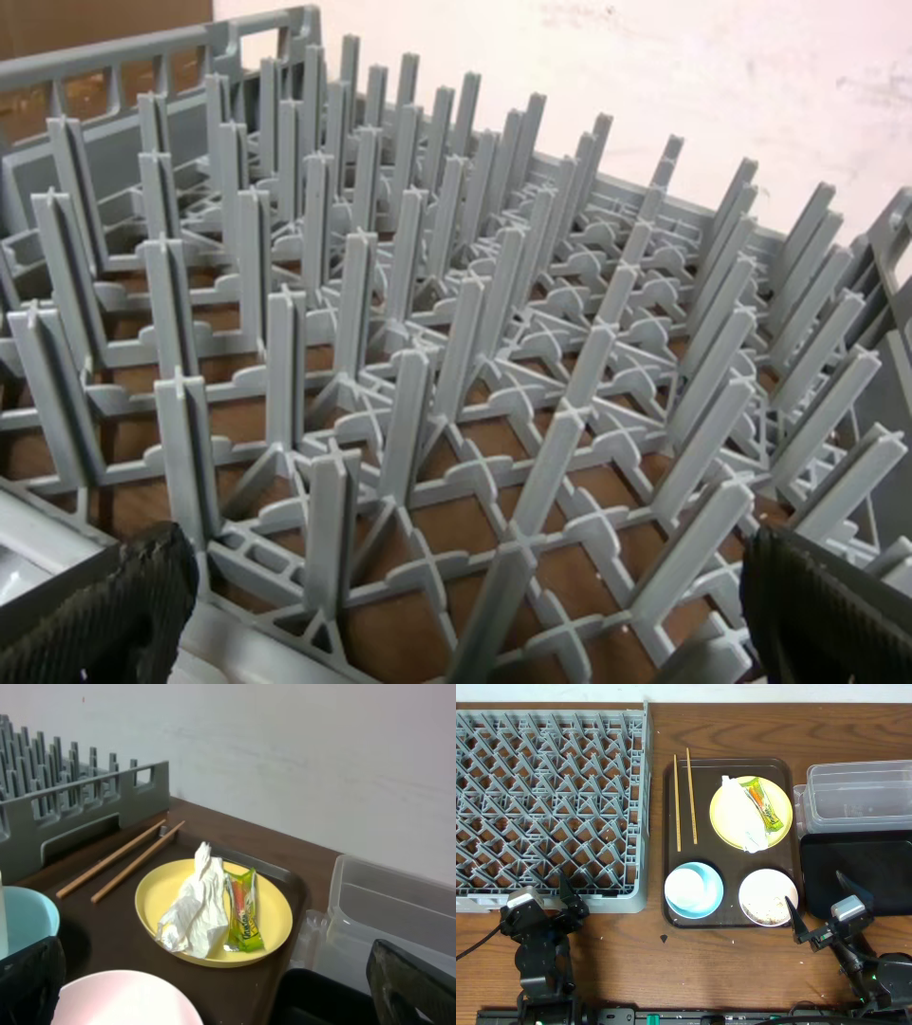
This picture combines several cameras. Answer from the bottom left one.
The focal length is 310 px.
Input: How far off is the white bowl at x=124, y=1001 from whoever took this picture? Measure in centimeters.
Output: 23.2 cm or so.
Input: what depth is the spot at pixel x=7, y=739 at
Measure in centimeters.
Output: Somewhere near 71.1 cm.
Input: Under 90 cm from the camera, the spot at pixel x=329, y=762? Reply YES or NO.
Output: YES
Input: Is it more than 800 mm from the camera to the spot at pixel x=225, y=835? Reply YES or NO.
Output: NO
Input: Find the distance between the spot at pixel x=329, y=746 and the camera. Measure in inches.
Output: Close to 21.5 in.
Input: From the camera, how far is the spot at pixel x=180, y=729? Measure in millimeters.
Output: Close to 649 mm.
